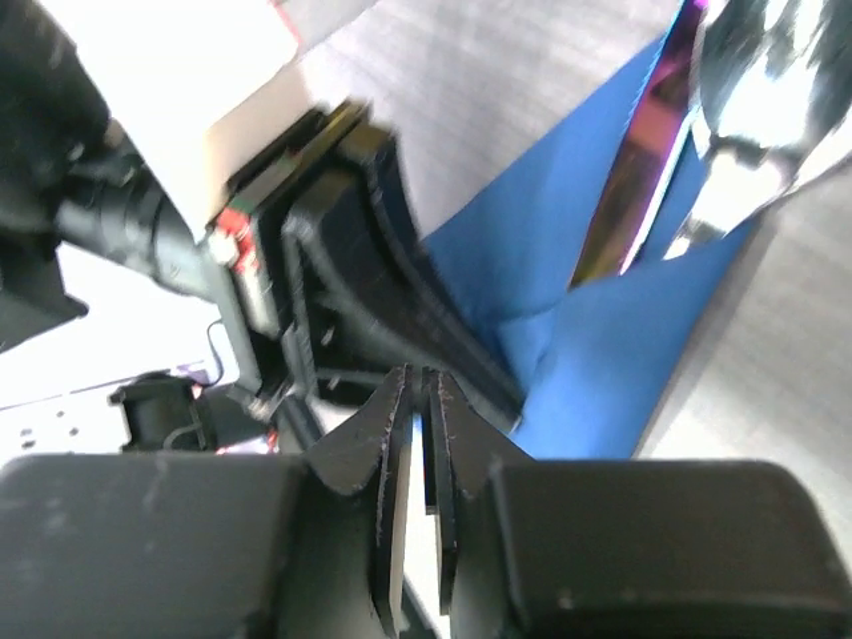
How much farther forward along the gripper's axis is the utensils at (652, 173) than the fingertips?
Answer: approximately 4 cm
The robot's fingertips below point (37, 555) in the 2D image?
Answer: no
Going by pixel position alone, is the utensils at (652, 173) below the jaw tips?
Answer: no
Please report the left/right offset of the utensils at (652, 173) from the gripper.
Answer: 7 cm to the right
